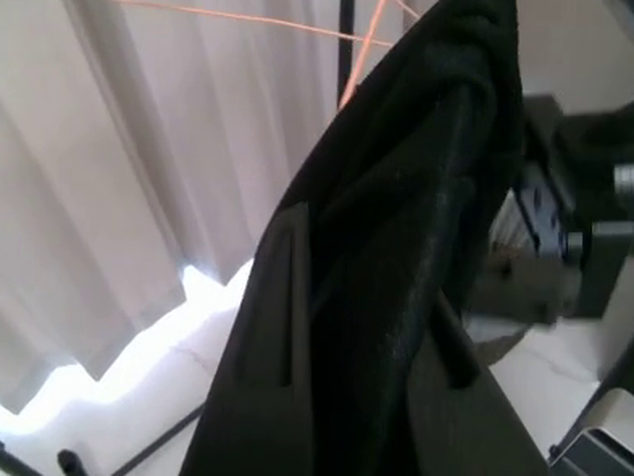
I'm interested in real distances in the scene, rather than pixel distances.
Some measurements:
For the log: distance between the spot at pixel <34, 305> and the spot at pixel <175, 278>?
33.6 centimetres
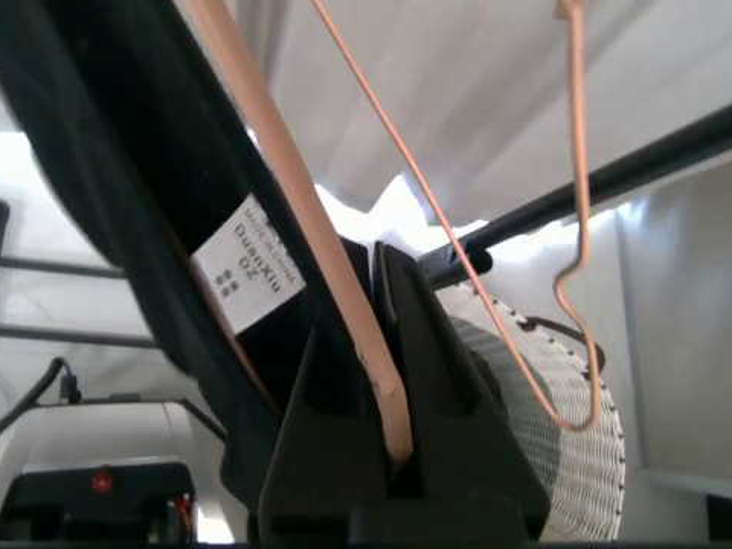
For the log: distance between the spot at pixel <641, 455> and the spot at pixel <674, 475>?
9.1 centimetres
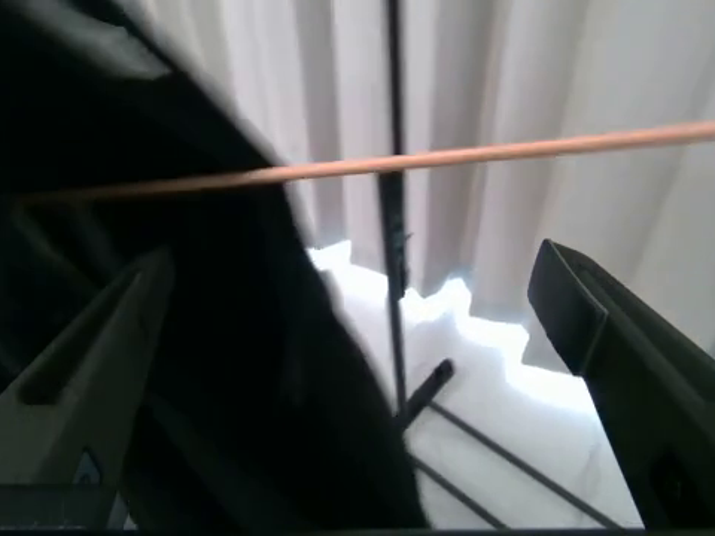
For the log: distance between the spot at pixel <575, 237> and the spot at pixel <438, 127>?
37.4 centimetres
